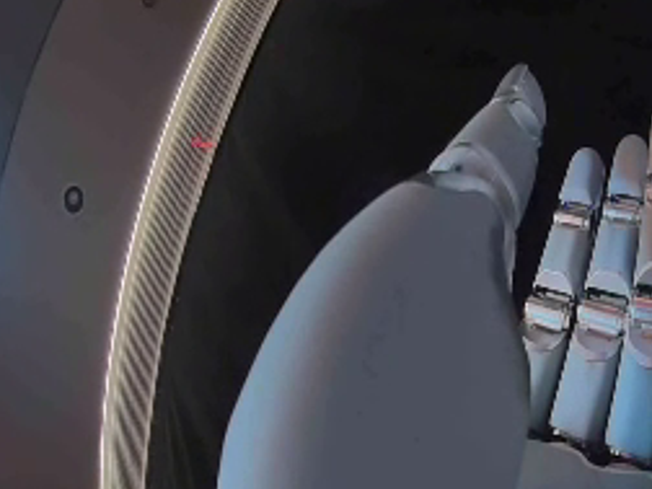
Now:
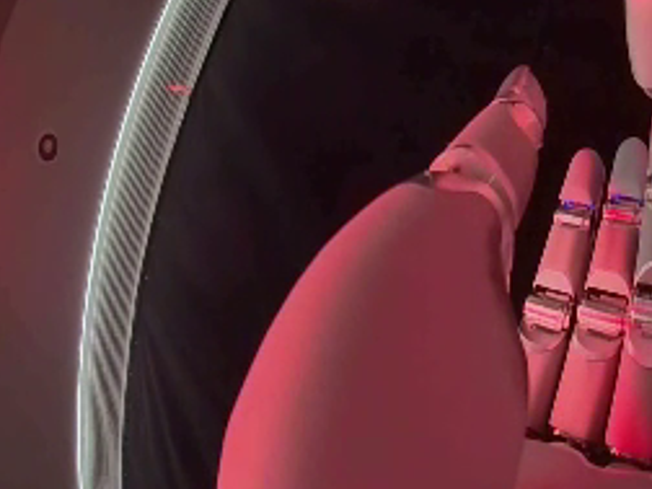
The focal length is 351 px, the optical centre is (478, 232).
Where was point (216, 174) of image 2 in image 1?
[240, 232]
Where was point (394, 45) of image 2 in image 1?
[417, 109]
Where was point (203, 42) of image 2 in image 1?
[226, 98]
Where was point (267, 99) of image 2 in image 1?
[291, 160]
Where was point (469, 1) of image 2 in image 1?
[491, 63]
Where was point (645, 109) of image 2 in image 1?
out of view
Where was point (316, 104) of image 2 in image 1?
[340, 168]
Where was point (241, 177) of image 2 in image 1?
[266, 237]
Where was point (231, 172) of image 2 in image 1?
[256, 231]
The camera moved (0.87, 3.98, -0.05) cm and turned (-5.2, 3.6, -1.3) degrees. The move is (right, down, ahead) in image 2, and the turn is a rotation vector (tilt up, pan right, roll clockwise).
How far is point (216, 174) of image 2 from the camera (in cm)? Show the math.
In image 1: (240, 232)
Lens distortion: too large to triangulate
Depth ≈ 85.2 cm
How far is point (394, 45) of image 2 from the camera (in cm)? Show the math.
In image 1: (417, 109)
Lens distortion: too large to triangulate
Depth ≈ 69.1 cm
